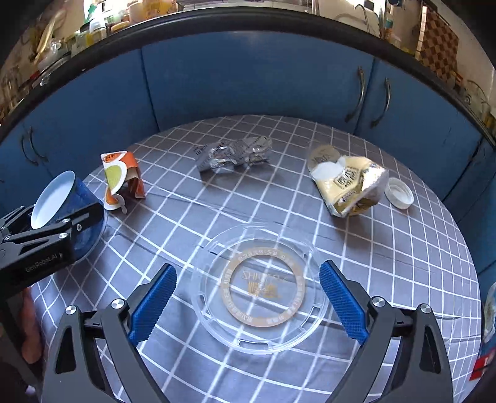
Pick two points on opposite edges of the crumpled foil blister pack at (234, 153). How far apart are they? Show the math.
Actual size ≈ 7.1 cm
Opposite edges: (195, 159), (271, 148)
Apparent size = √((271 − 195)² + (159 − 148)²) = 77 px
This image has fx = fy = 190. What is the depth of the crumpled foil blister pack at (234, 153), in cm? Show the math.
Distance from the camera = focal length × actual size ÷ apparent size = 190 × 7.1 ÷ 77 = 17.5 cm
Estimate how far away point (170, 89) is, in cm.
23.1
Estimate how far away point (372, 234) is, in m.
0.14
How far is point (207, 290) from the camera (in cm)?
11.9
